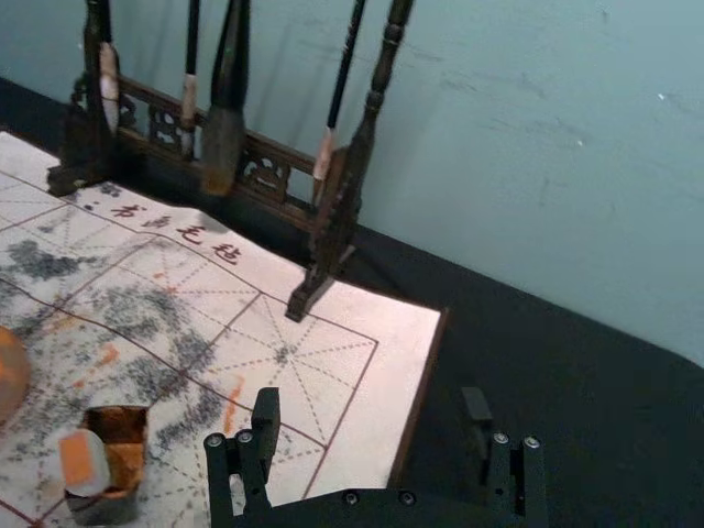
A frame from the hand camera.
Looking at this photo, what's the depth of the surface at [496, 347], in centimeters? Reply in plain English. The depth of the surface at [496, 347] is 35.5 centimeters.
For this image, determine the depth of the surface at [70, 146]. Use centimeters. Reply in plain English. Along the camera's viewing axis, the surface at [70, 146] is 37.6 centimeters out.
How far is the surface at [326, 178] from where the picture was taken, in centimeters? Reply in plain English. The depth of the surface at [326, 178] is 31.5 centimeters.
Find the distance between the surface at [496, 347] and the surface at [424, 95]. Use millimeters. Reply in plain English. Between the surface at [496, 347] and the surface at [424, 95], the distance is 232 millimeters.
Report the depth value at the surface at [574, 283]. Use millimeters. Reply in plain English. The z-distance from the camera to the surface at [574, 283] is 425 millimeters.
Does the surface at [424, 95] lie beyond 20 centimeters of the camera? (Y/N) Y
